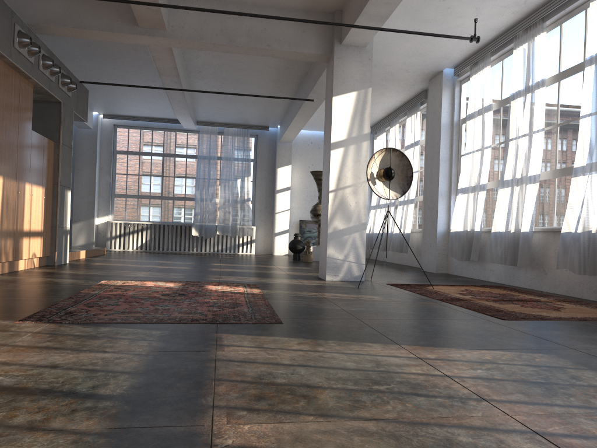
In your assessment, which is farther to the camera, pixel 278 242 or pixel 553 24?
pixel 278 242

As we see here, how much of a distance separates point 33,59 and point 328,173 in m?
4.42

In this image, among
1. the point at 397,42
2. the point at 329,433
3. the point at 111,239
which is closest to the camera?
the point at 329,433

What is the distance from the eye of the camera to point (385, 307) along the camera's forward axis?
4891 millimetres

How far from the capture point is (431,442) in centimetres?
167

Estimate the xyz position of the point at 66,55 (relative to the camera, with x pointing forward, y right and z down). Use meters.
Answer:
(10.00, -4.93, -3.49)

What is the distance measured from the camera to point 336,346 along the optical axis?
3.07m

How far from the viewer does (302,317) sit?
412cm

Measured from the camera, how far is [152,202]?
1562 cm

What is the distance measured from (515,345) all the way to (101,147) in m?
14.7

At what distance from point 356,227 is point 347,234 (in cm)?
18

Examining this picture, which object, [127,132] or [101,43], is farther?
[127,132]

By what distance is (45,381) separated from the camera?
217 cm

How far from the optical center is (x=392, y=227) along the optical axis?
13121 mm

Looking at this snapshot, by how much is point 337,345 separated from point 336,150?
488 cm

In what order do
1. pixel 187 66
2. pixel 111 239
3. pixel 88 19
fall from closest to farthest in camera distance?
pixel 88 19 → pixel 187 66 → pixel 111 239

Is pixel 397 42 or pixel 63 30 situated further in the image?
pixel 397 42

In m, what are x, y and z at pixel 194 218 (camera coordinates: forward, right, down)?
(15.31, -3.74, -0.50)

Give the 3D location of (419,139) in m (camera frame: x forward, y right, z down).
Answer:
(11.92, 2.28, -2.21)

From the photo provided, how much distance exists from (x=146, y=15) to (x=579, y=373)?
21.6ft

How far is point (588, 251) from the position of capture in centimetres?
602

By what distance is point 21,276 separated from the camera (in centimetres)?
650

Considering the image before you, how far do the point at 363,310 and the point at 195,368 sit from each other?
92.9 inches
